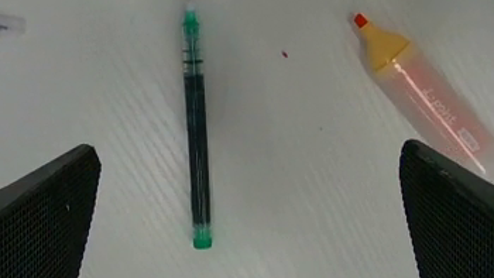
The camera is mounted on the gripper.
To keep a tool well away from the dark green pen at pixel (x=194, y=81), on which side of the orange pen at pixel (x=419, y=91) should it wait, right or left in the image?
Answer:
right
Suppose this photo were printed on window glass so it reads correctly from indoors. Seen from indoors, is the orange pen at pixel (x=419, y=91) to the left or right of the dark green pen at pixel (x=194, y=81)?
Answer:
right
